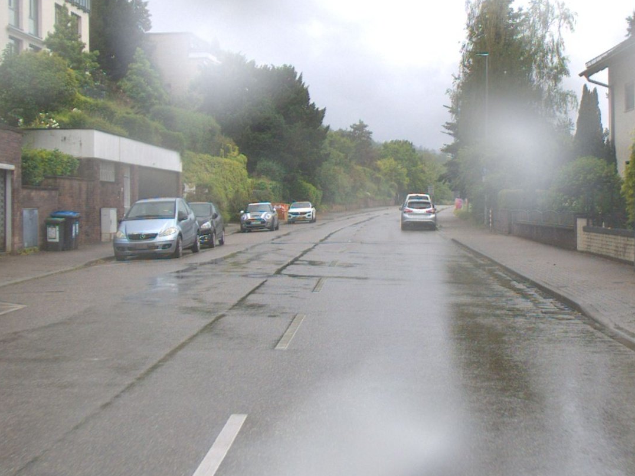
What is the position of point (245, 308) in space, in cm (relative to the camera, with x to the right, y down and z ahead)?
(-101, 95, 1368)

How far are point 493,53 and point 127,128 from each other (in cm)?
2846

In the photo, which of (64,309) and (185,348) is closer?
(185,348)

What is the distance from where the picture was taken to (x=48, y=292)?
1667 centimetres

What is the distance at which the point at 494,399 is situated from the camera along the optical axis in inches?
289

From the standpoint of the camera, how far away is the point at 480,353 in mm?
9519

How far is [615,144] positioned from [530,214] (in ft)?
14.1

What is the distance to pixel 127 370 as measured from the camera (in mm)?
8697

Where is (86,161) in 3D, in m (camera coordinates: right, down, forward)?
(-7.92, -2.52, 33.08)

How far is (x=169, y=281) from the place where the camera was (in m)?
25.7

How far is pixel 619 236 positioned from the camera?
21569 mm

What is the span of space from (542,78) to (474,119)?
16.4 ft

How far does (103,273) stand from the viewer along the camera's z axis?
2071 centimetres

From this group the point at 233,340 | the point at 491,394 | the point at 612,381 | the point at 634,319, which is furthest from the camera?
the point at 634,319

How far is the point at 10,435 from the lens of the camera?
21.0 feet

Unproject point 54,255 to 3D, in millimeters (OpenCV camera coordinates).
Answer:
(-7032, 440, 25988)

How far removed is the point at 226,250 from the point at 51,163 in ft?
20.8

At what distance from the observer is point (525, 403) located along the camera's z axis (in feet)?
23.6

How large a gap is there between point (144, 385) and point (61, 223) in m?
20.8

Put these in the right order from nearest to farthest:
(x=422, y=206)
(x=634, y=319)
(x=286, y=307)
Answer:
(x=634, y=319), (x=286, y=307), (x=422, y=206)

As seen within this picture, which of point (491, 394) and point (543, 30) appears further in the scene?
point (543, 30)

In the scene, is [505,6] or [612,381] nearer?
[612,381]

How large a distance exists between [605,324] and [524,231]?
77.6 ft
